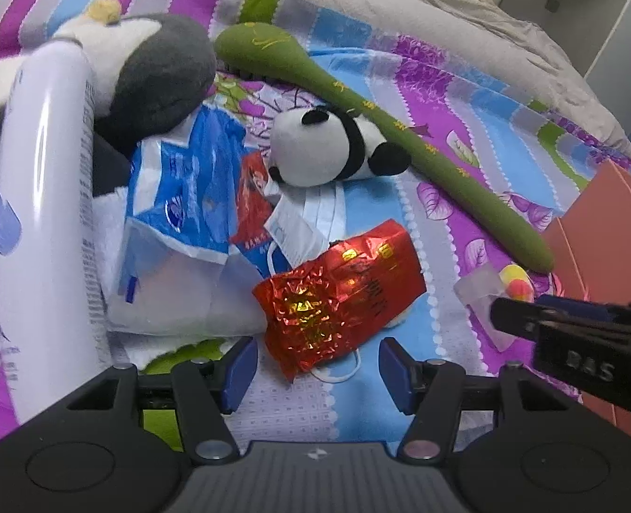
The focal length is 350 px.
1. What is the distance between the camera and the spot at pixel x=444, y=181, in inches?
It's roughly 11.6 inches from the lens.
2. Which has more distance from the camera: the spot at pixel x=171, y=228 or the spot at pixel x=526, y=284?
The spot at pixel x=526, y=284 lies farther out.
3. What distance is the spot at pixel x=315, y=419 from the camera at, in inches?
It's roughly 6.6 inches from the lens.
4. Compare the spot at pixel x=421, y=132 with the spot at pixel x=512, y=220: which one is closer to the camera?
It's the spot at pixel x=512, y=220.
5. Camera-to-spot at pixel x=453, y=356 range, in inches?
About 8.2 inches from the camera.
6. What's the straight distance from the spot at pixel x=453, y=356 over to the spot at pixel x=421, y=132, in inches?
~9.4 inches
